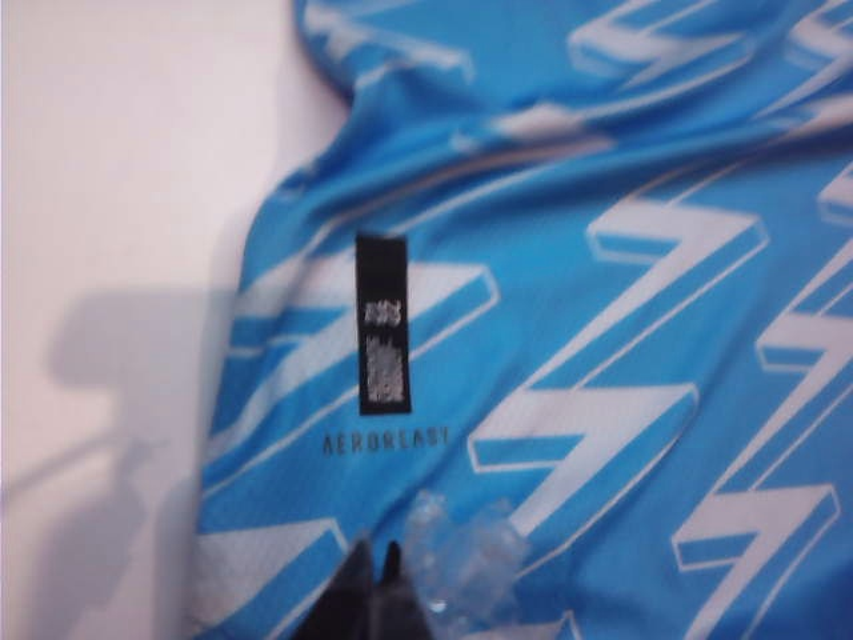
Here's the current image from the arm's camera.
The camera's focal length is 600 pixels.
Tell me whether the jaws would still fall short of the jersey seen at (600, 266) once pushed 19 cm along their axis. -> no
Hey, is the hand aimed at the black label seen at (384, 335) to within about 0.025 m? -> yes
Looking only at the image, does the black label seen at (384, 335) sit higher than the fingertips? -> Yes.
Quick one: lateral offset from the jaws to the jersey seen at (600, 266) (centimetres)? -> Close to 6.6 cm to the right.
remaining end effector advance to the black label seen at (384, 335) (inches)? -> About 3.4 in.
